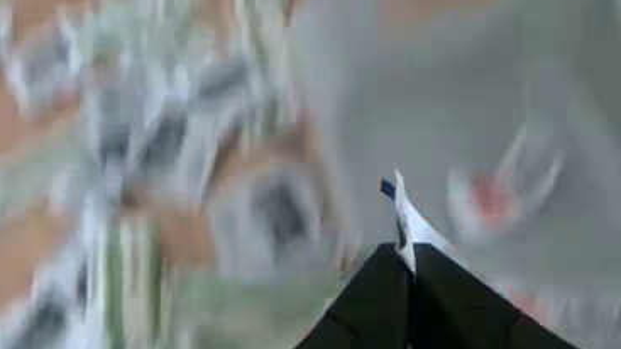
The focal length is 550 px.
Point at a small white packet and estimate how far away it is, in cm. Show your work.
Pixel: (266, 210)
Opposite edges: (212, 232), (320, 212)
Size in pixels = sqrt((320 - 212)^2 + (232 - 212)^2) = 110 px
Real size ≈ 5.3 cm
Distance from the camera = focal length * real size / size in pixels = 550 * 5.3 / 110 = 26.5 cm
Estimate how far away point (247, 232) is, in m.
0.262
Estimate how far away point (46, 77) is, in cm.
32.4
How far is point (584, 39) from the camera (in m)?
0.261
